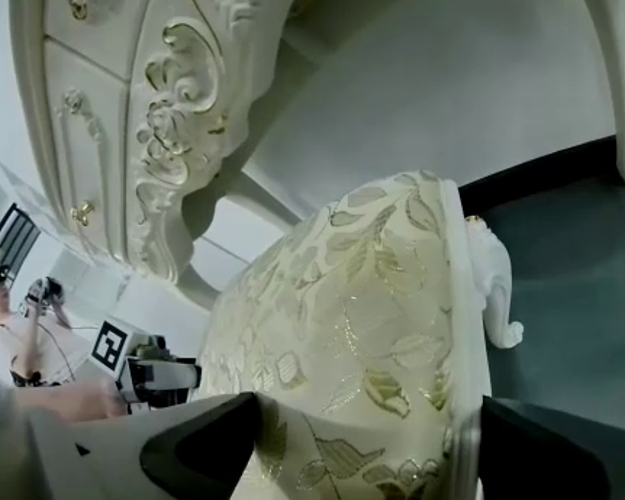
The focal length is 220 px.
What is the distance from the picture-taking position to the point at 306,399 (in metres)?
0.077

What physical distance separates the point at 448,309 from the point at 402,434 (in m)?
0.044

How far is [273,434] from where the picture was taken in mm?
82

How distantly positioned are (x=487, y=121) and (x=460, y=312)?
525mm

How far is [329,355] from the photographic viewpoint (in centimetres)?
8.1

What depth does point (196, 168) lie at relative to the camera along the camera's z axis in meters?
0.173

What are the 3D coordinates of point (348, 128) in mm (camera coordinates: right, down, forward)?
(76, -291, 496)

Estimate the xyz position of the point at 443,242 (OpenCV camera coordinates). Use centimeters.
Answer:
(5.1, -0.4, 7.7)

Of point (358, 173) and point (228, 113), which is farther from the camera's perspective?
point (358, 173)

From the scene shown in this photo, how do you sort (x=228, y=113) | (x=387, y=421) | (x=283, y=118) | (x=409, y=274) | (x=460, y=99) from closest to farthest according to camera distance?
(x=387, y=421) < (x=409, y=274) < (x=228, y=113) < (x=460, y=99) < (x=283, y=118)

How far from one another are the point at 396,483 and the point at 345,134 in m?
0.591

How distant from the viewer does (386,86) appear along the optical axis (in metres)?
0.388

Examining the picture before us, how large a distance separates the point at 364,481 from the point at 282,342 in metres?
0.070

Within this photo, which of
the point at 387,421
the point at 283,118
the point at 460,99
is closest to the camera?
the point at 387,421

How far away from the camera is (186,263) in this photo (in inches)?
14.02

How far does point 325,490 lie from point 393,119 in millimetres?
572

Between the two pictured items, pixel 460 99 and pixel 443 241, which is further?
pixel 460 99

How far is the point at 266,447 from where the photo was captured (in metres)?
0.081

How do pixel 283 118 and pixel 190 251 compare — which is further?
pixel 283 118

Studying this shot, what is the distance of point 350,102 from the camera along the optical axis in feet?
1.449

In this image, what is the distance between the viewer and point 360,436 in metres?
0.056

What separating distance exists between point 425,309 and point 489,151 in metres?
0.556

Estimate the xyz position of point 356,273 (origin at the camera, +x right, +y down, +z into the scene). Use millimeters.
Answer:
(18, 10, 92)
